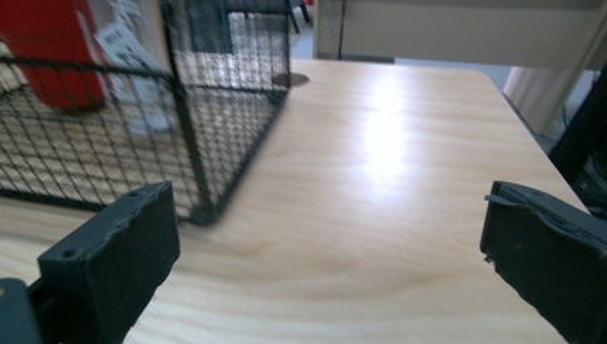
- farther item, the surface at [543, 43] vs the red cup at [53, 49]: The surface at [543, 43].
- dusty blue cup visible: No.
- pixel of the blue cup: Not in the image.
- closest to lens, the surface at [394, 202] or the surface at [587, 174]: The surface at [394, 202].
